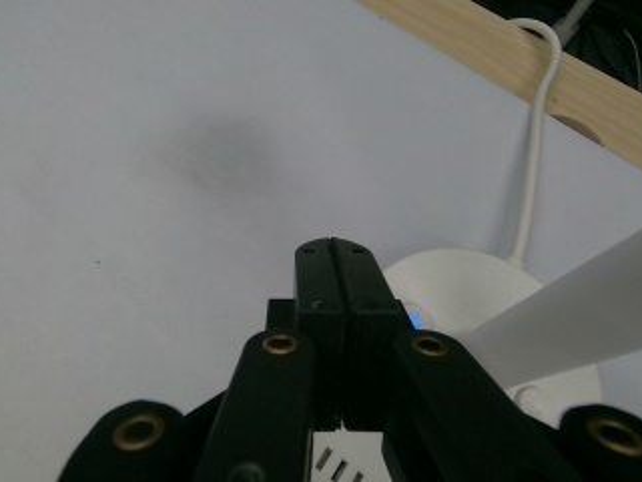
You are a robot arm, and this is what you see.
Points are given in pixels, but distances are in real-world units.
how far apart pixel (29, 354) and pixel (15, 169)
102 mm.
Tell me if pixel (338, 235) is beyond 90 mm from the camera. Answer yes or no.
Yes.
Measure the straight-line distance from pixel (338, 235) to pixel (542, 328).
115 mm.
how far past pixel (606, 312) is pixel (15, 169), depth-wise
113 mm.
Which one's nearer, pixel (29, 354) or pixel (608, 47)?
Pixel (29, 354).
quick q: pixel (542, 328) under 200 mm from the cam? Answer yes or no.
Yes.
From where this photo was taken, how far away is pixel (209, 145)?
238 mm.
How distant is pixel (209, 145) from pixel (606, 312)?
197 mm.
